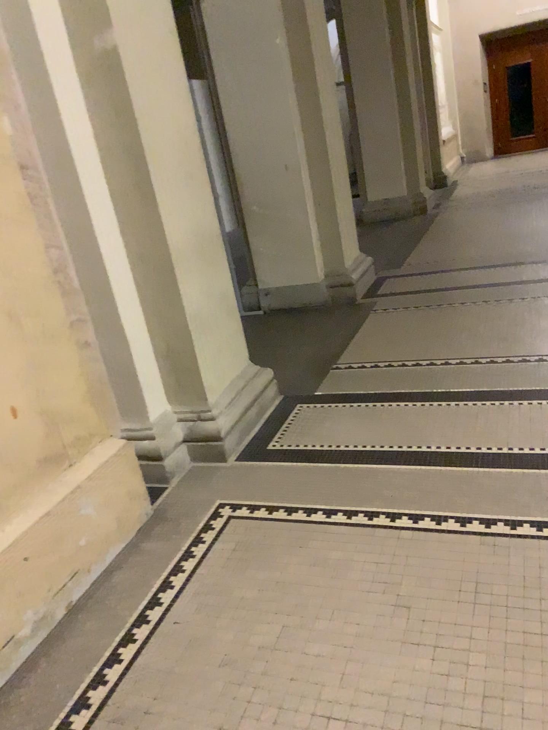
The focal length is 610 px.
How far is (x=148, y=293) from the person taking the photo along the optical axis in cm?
276

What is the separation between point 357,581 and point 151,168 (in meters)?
1.80

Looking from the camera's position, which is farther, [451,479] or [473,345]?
[473,345]

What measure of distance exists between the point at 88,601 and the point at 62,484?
41 centimetres

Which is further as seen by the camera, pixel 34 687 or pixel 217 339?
pixel 217 339

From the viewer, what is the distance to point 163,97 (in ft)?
8.41

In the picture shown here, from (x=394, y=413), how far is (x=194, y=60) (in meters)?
1.97

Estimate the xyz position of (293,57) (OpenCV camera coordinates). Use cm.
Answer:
(16, -227, 459)

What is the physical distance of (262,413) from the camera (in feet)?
10.5

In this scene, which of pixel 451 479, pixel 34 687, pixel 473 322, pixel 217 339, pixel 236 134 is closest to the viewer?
pixel 34 687

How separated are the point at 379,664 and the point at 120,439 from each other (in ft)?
5.18

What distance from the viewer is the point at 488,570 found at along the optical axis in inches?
73.2

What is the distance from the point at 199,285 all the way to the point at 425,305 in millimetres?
2307

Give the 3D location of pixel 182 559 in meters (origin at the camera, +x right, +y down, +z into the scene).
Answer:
(-0.33, 0.73, 2.21)

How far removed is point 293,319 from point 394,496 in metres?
2.79

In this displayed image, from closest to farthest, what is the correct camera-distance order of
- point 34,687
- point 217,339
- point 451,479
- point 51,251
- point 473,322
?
point 34,687, point 51,251, point 451,479, point 217,339, point 473,322

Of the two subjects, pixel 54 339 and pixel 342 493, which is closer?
pixel 54 339

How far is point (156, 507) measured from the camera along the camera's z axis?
257 centimetres

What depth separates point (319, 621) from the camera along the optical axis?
1796 mm

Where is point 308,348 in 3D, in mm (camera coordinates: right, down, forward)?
(248, -64, 4223)

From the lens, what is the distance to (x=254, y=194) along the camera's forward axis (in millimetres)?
4980

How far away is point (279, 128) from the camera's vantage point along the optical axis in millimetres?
4727

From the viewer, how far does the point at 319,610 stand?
72.4 inches
